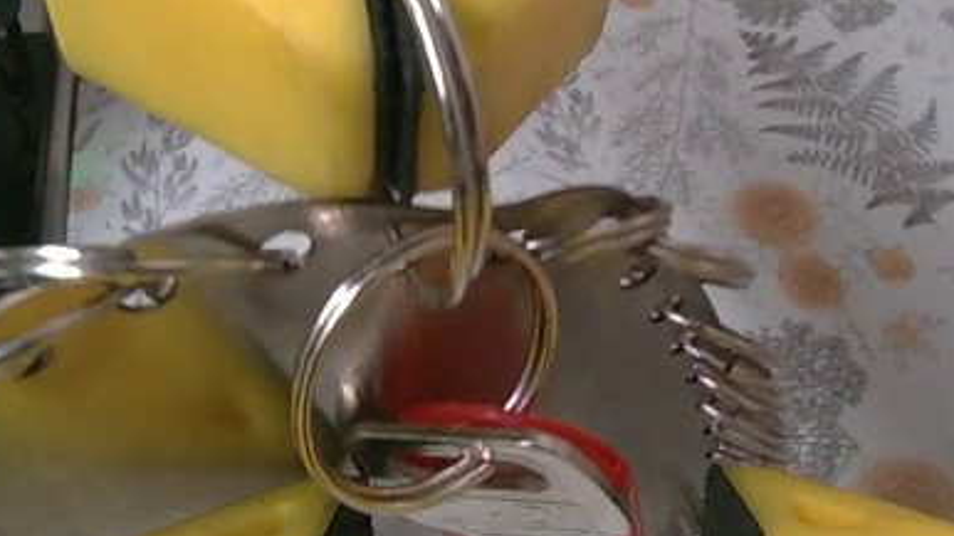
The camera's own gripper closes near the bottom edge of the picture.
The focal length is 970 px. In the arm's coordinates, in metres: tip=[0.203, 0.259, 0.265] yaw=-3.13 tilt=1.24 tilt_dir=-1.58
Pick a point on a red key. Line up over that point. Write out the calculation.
Red key: at (542, 507)
Where the gripper would land: (540, 517)
Offset right in the image ≈ 0.001 m
Offset up in the image ≈ 0.002 m
Image right, in the arm's axes = (cos(yaw), sin(yaw)) = (cos(-3.13), sin(-3.13)) = (-1.000, -0.012)
Image up, in the arm's axes = (-sin(yaw), cos(yaw)) = (0.012, -1.000)
Move = offset right × image right + offset up × image up = 0.001 × (-1.000, -0.012) + 0.002 × (0.012, -1.000) = (-0.001, -0.002) m
New position = tip + move = (0.203, 0.259) + (-0.001, -0.002) = (0.202, 0.257) m
Distance to move = √((-0.001)² + (-0.002)²) = 0.002 m
Lined up already (within 0.02 m)? 0.002 < 0.02, so yes
